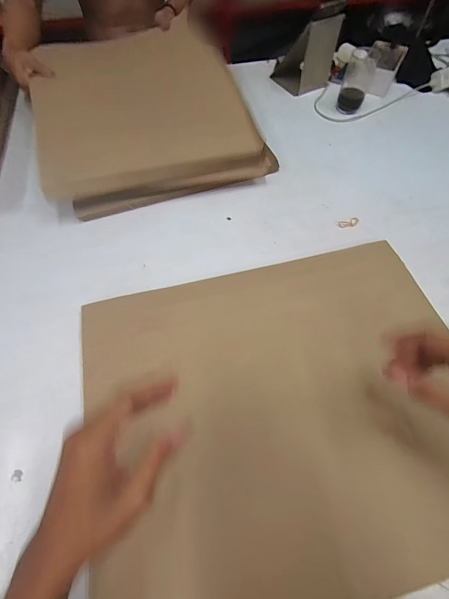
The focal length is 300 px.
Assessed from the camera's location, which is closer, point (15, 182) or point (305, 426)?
point (305, 426)

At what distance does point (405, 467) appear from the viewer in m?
0.366

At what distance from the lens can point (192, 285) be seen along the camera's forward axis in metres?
0.492

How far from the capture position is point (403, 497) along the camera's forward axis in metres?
0.353

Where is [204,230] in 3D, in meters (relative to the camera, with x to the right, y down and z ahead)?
(-0.039, -0.134, 0.579)

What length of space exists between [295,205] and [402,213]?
0.723ft

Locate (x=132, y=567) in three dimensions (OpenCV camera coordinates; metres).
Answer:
(-0.097, 0.283, 0.314)

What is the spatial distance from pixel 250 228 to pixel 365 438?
39.9 cm

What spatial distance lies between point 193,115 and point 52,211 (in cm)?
34.7

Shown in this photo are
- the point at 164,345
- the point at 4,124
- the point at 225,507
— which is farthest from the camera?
the point at 4,124

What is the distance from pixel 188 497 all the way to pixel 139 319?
0.795ft

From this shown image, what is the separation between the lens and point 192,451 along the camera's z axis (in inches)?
13.83

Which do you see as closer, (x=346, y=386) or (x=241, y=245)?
(x=346, y=386)

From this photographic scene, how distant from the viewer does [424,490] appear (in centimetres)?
35.4

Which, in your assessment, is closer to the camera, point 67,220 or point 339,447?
point 339,447

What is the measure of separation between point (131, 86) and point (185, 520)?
2.681ft

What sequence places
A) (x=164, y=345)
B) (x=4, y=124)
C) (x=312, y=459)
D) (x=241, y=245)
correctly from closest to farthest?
1. (x=312, y=459)
2. (x=164, y=345)
3. (x=241, y=245)
4. (x=4, y=124)

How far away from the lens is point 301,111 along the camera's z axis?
769mm

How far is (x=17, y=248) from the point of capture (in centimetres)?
54.2

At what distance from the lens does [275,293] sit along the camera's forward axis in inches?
19.01

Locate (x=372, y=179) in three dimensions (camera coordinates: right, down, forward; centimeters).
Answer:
(32.1, -25.9, 64.4)

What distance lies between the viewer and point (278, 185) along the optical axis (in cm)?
63.6

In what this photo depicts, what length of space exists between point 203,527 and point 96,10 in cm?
124.2
